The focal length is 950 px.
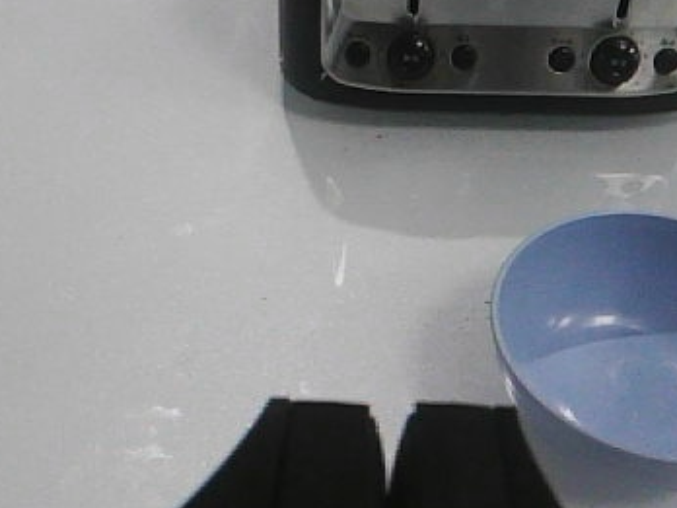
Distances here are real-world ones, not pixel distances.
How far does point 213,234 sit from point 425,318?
0.402 feet

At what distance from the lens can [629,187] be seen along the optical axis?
0.53 meters

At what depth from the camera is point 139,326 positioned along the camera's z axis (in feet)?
1.51

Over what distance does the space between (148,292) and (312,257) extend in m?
0.08

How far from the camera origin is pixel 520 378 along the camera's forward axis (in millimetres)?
365

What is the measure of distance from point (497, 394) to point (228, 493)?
1.144 feet

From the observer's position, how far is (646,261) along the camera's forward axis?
437mm

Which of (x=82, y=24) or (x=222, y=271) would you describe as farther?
(x=82, y=24)

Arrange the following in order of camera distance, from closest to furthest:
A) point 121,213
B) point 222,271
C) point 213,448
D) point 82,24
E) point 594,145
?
point 213,448 < point 222,271 < point 121,213 < point 594,145 < point 82,24

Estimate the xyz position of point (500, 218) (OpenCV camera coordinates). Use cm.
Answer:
(8.8, -1.9, 51.0)

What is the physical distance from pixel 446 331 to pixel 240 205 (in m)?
0.14

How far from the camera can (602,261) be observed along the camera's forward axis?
43.8 centimetres

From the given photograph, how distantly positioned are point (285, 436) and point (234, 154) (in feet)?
1.49

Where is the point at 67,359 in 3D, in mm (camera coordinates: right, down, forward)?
(-124, 48, 447)

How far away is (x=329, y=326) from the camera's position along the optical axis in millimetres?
458

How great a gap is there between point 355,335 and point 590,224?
4.79 inches

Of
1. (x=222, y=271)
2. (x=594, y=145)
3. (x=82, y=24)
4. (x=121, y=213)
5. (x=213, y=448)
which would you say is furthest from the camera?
(x=82, y=24)

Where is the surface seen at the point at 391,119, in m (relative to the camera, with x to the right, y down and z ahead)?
(0.032, -0.081, 0.572)

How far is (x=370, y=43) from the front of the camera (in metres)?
0.53

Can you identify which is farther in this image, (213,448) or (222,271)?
(222,271)

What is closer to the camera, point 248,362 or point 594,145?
point 248,362

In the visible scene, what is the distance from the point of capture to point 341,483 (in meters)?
0.10

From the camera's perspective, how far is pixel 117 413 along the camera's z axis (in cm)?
42.6
